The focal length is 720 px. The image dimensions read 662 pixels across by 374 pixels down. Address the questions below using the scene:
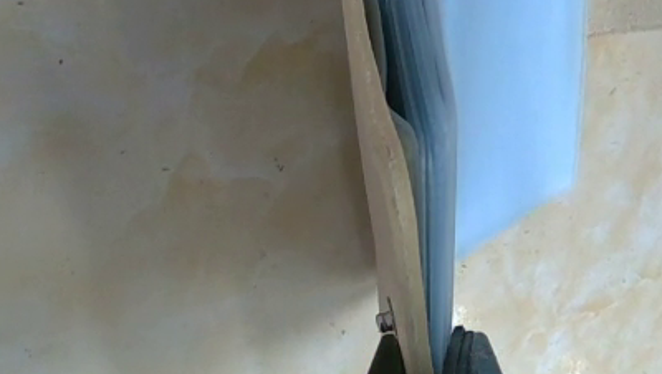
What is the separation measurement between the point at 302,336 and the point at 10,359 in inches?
2.73

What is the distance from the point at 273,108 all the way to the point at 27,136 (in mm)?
51

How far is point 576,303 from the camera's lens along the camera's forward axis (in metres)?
0.260

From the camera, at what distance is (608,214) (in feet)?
0.841

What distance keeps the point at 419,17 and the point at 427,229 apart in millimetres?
45

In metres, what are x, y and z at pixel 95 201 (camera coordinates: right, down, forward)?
(-0.047, 0.003, 0.154)

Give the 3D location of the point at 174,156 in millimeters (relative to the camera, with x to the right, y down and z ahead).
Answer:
(-33, -6, 160)

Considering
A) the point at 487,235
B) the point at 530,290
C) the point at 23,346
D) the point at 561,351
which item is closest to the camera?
the point at 23,346

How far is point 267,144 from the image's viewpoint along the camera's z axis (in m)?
0.171

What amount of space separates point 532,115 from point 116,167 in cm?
10.5

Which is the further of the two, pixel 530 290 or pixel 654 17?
pixel 530 290

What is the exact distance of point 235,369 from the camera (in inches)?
7.20

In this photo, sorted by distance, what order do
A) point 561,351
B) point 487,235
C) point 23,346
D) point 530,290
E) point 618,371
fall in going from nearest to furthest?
point 23,346, point 487,235, point 530,290, point 561,351, point 618,371

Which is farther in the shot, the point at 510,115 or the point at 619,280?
the point at 619,280

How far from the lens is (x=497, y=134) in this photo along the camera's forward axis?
7.30 inches

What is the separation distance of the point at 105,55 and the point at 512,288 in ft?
0.487

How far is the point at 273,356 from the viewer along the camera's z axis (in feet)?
0.618

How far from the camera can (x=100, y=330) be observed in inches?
6.34

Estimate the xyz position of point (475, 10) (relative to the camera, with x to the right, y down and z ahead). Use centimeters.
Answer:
(3.4, -4.0, 16.5)

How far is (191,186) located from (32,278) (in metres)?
0.036

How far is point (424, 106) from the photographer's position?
137 mm

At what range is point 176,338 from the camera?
0.171 metres

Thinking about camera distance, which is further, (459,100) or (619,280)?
(619,280)
